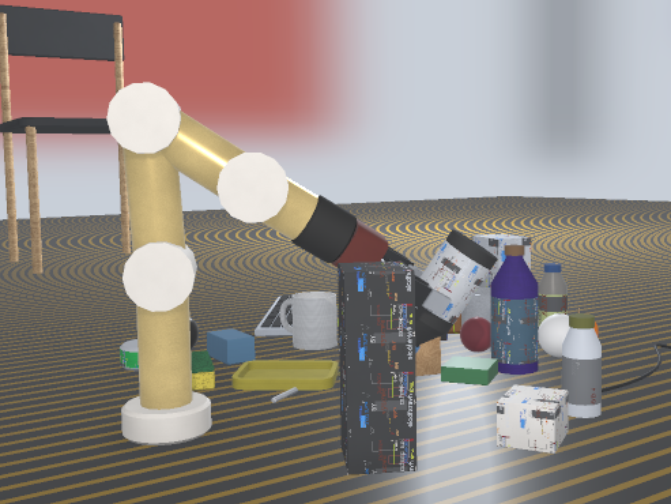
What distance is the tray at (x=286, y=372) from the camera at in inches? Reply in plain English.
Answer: The tray at (x=286, y=372) has a depth from the camera of 46.6 inches.
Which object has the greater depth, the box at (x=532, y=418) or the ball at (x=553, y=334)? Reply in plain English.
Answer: Comparing the ball at (x=553, y=334) and the box at (x=532, y=418), the more distant object is the ball.
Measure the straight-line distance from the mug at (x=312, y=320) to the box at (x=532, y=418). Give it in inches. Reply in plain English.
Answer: Measured in 3D, the distance from the mug at (x=312, y=320) to the box at (x=532, y=418) is 21.7 inches.
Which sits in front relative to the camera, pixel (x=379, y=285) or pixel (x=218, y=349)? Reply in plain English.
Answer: In this photo, of pixel (x=379, y=285) and pixel (x=218, y=349), the one closer to the camera is pixel (x=379, y=285).
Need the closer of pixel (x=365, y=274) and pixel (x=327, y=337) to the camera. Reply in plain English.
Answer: In the comparison between pixel (x=365, y=274) and pixel (x=327, y=337), the closer to the camera is pixel (x=365, y=274).
